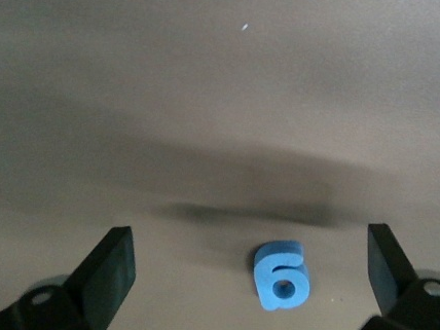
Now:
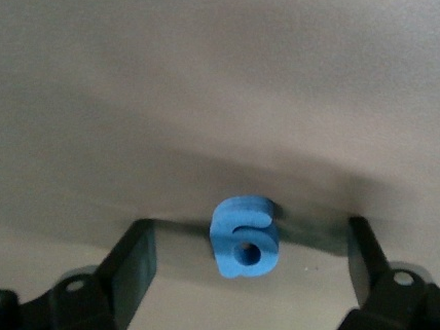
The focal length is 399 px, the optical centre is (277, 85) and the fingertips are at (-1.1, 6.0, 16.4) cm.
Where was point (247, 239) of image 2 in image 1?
[284, 277]
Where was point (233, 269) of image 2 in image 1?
[273, 303]
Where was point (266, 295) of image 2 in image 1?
[300, 324]
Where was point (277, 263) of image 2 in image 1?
[308, 295]
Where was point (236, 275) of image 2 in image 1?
[275, 308]
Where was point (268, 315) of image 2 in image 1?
out of view
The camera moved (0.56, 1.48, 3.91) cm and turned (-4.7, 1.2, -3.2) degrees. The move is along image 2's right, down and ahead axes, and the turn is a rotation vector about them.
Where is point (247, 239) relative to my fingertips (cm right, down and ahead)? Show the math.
In image 1: (284, 277)
Lens distortion: small
With the camera's turn undone = (284, 277) rotated by (4.7, -1.2, 3.2) degrees = (266, 238)
Disparity in x = 266 - 247 = 19 px
Pixels from centre = 266 - 277 = -11 px
Depth = (focal length * move right - pixels from centre * move ahead) / disparity = (399 * 0.56 - (-11) * 3.91) / 19 = (223.44 - (-43.01)) / 19 = 266.45 / 19 = 14.0 cm
Right of the camera = (x - centre x) * depth / focal length = (247 - 277) * 14.0 / 399 = -1.1 cm
Down from the camera = (y - centre y) * depth / focal length = (239 - 85) * 14.0 / 399 = 5.4 cm
From the fingertips = (right, down, depth) - fingertips = (-1.1, 5.4, 14.0) - (-1.1, 6.0, 16.4) = (0.0, -0.6, -2.4) cm
Between the fingers? yes
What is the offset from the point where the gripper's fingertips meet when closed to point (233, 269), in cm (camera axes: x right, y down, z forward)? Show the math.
In image 1: (273, 303)
Lens distortion: small
With the camera's turn undone = (273, 303) rotated by (4.7, -1.2, 3.2) degrees = (254, 262)
Disparity in x = 254 - 233 = 21 px
Pixels from centre = 254 - 277 = -23 px
Depth = (focal length * move right - pixels from centre * move ahead) / disparity = (399 * 0.56 - (-23) * 3.91) / 21 = (223.44 - (-89.93)) / 21 = 313.37 / 21 = 14.9 cm
Right of the camera = (x - centre x) * depth / focal length = (233 - 277) * 14.9 / 399 = -1.6 cm
Down from the camera = (y - centre y) * depth / focal length = (269 - 85) * 14.9 / 399 = 6.9 cm
From the fingertips = (right, down, depth) - fingertips = (-1.6, 6.9, 14.9) - (-1.1, 6.0, 16.4) = (-0.5, 0.9, -1.5) cm
Between the fingers? yes
